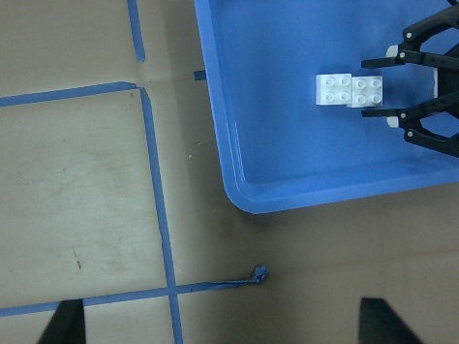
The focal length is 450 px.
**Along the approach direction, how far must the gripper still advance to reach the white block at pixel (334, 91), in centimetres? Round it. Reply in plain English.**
Ignoring sideways offset, the white block at pixel (334, 91) is ahead of the fingertips along the tool axis by 33 centimetres.

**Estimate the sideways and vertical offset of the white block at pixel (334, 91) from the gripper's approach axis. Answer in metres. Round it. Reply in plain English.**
The alignment correction needed for the white block at pixel (334, 91) in gripper coordinates is 0.14 metres to the right and 0.07 metres up.

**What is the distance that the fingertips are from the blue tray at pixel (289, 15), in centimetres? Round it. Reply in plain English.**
The blue tray at pixel (289, 15) is located 39 centimetres from the end effector's fingertips.

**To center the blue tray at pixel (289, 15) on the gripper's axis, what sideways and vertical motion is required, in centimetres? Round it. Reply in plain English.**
The sideways and vertical offset from the gripper's axis to the blue tray at pixel (289, 15) is 9 centimetres to the right and 16 centimetres up.

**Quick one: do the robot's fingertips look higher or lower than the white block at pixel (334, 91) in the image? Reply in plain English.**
The robot's fingertips are lower in the image.

